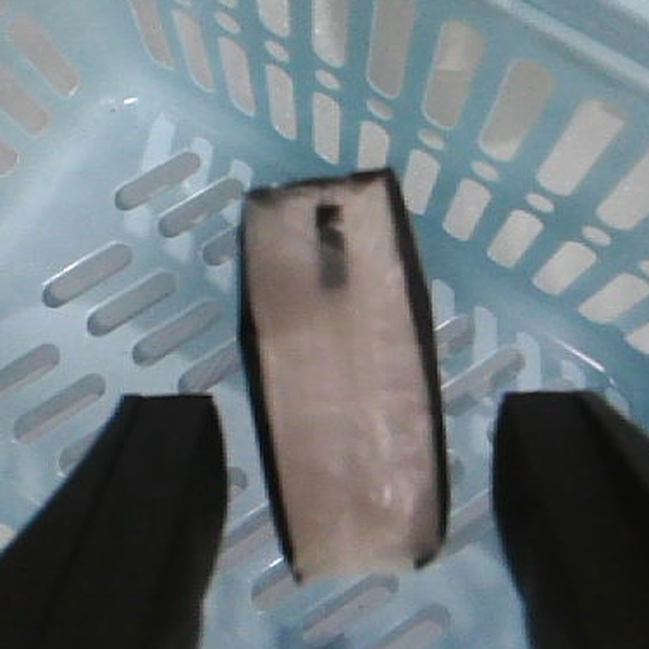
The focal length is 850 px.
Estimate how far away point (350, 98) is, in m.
0.270
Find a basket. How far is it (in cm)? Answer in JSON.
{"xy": [19, 179], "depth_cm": 33.4}
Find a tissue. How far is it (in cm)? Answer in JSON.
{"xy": [339, 388], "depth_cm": 12.1}
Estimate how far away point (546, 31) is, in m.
0.188
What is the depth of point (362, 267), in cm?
12.5
